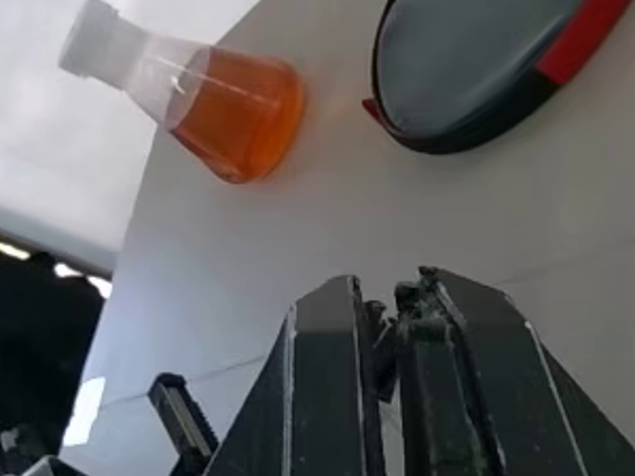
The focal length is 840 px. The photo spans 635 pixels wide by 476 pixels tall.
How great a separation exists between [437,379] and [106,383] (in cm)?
70.7

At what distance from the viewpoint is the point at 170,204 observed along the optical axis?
77.6 centimetres

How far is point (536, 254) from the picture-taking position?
34.9 centimetres

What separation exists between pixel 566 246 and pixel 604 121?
5.5 centimetres

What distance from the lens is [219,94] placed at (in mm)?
583

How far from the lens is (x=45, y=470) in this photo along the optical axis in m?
0.25

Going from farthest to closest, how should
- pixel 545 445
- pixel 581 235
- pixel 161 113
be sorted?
pixel 161 113, pixel 581 235, pixel 545 445

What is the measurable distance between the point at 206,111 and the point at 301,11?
14.2 centimetres

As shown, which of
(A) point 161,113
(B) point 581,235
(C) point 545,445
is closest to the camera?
(C) point 545,445

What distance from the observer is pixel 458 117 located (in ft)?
1.32

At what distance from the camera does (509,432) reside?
6.8 cm

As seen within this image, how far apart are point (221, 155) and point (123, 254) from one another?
27.6 centimetres

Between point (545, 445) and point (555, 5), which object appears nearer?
point (545, 445)

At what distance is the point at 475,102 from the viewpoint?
394mm

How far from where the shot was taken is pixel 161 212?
78.3 cm

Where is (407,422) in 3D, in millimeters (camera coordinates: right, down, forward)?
(8, 16, 75)

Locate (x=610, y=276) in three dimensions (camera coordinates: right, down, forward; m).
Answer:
(0.108, 0.014, 0.311)

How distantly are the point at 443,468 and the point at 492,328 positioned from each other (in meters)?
0.02

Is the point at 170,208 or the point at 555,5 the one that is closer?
the point at 555,5

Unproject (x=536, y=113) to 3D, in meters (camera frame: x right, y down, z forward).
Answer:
(0.101, -0.058, 0.384)

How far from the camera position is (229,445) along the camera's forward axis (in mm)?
70

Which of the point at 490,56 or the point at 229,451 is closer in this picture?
the point at 229,451
